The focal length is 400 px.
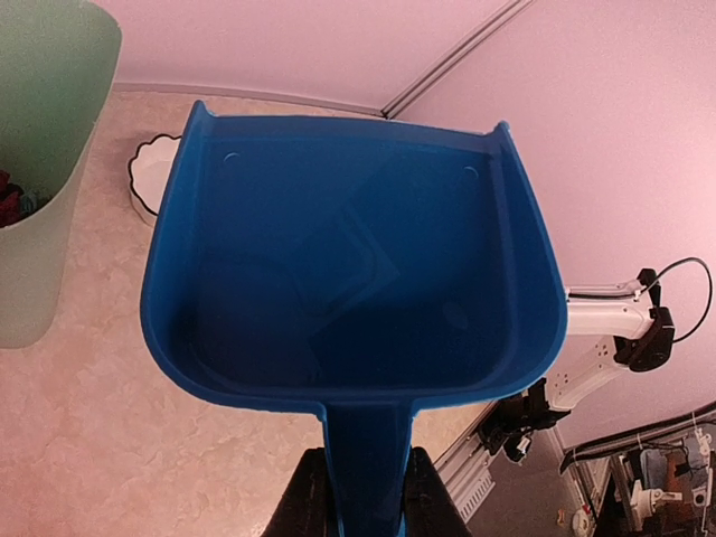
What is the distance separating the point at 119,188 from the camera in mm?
429

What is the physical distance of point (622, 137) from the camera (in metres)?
0.656

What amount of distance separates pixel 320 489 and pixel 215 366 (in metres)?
0.048

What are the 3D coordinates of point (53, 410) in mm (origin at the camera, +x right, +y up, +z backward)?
(-295, -136, -284)

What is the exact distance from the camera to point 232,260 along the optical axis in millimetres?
119

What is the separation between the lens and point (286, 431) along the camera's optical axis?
44.6 cm

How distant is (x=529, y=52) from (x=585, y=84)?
0.152 m

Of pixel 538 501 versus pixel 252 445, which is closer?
pixel 252 445

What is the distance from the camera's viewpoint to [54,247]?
0.188 meters

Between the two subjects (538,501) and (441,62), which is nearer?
(538,501)

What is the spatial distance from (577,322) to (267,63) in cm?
64.8

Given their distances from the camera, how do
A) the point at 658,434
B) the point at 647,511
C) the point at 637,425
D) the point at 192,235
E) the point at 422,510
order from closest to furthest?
the point at 422,510
the point at 192,235
the point at 658,434
the point at 637,425
the point at 647,511

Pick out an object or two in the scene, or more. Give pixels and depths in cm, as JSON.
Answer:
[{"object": "blue plastic dustpan", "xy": [352, 280], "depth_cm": 12.0}]

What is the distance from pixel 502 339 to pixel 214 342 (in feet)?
0.283

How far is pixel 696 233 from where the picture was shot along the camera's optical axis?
1.919 feet

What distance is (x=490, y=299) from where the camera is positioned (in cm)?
12.1

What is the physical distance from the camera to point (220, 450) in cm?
38.3

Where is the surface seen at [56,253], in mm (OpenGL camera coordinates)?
(-196, 10, -204)
